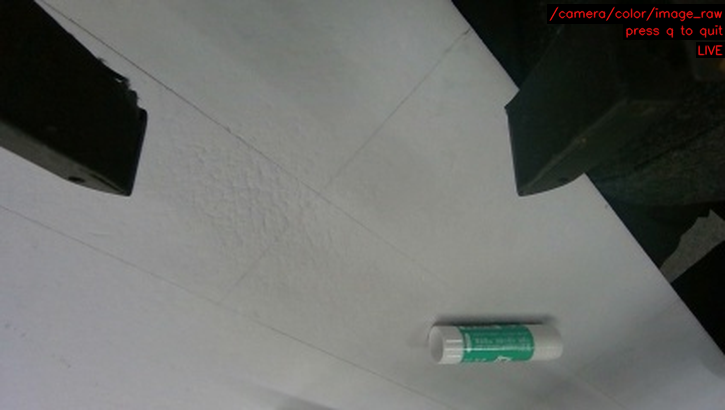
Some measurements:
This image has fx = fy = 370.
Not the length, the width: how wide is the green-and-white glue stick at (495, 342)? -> 1.0 inches.
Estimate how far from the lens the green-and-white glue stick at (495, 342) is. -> 10.0 inches.
